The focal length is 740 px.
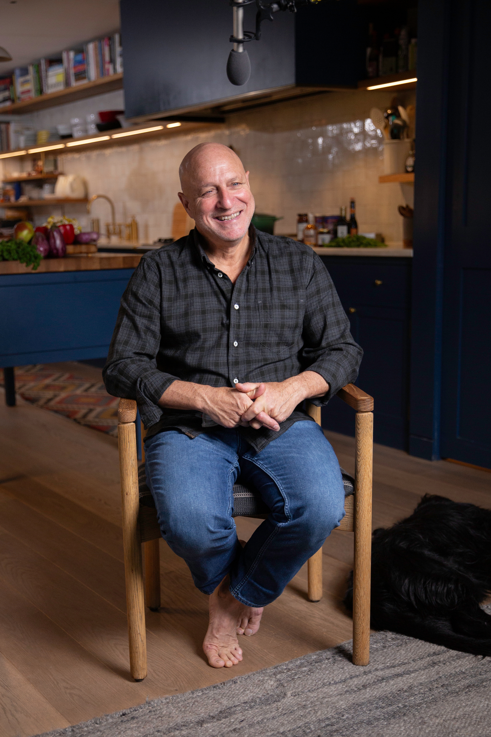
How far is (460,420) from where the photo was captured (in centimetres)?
323

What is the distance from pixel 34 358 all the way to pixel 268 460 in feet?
4.98

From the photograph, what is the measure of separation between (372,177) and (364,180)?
66 millimetres

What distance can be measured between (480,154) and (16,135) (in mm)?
5521

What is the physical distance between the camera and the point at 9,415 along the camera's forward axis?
4293 millimetres

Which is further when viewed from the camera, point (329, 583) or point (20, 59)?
point (20, 59)

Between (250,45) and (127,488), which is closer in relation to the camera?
(127,488)

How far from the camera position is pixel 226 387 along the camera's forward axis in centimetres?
174

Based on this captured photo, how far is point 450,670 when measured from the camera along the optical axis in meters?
1.73

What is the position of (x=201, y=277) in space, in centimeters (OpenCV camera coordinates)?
(-11, -23, 184)

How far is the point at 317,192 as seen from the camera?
174 inches

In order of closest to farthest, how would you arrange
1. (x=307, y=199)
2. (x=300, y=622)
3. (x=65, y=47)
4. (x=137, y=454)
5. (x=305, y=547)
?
(x=305, y=547), (x=300, y=622), (x=137, y=454), (x=307, y=199), (x=65, y=47)

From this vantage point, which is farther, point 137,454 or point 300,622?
point 137,454

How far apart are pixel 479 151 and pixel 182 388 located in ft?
6.38

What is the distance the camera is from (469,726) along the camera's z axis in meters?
1.52

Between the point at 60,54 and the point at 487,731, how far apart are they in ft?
21.1

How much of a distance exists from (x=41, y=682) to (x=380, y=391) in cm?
223

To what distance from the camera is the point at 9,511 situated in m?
2.86

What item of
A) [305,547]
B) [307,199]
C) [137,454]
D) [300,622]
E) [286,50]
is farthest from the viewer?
[307,199]

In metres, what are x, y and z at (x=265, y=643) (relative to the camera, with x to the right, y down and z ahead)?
(0.05, 0.70, 1.88)

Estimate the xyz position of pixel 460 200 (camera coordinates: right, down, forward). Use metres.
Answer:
(0.90, -0.71, 3.11)

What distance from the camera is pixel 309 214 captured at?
4426mm

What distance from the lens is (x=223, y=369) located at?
181 cm
